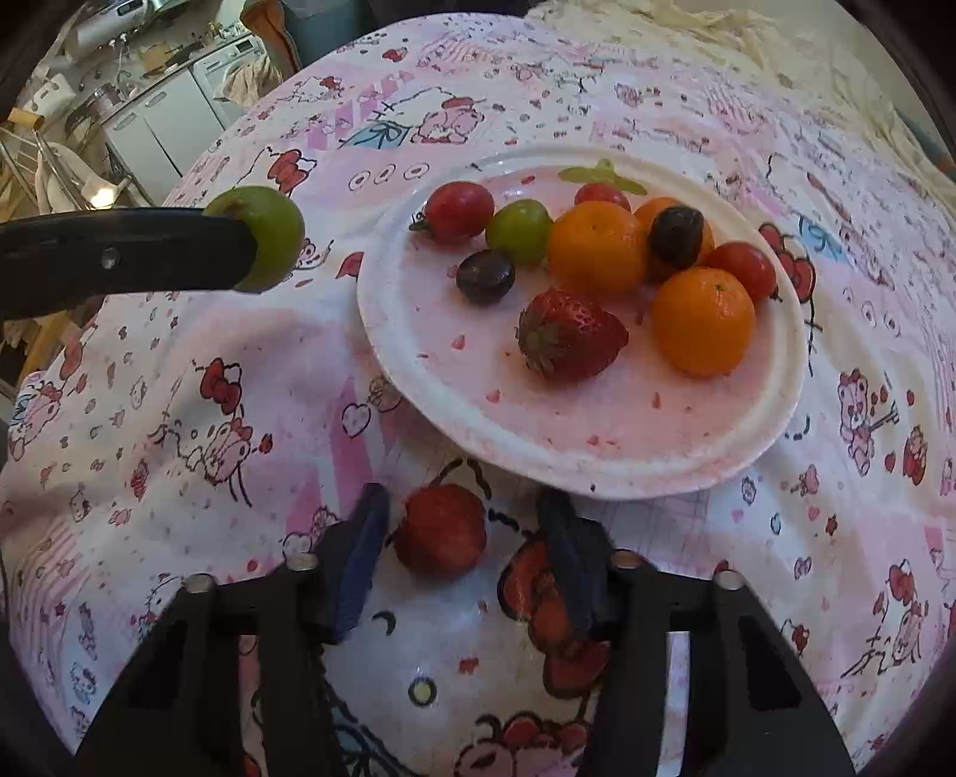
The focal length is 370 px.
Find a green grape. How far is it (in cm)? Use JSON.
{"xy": [517, 229], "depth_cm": 14.9}
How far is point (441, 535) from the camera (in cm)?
10.0
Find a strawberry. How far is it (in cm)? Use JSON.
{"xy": [568, 335], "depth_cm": 11.6}
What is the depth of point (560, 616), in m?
0.098
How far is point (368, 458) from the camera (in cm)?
13.2
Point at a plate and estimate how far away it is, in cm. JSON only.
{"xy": [419, 371], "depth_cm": 12.0}
